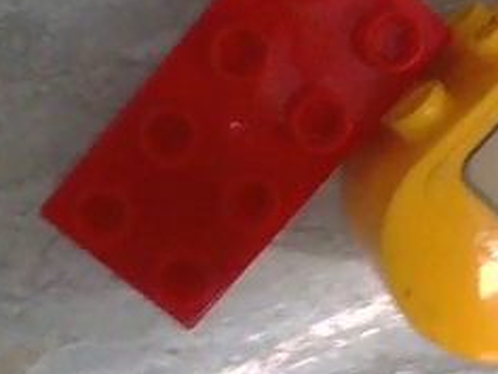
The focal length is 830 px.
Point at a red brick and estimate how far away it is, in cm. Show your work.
Location: (250, 108)
Edge pixels: (171, 52), (320, 183)
Apparent span = sqrt((320 - 171)^2 + (183 - 52)^2) = 198 px
Actual span ≈ 3.1 cm
Distance = focal length * actual span / apparent span = 830 * 3.1 / 198 = 13.0 cm
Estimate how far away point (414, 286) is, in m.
0.122
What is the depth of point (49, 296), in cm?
15.3
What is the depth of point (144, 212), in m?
0.129
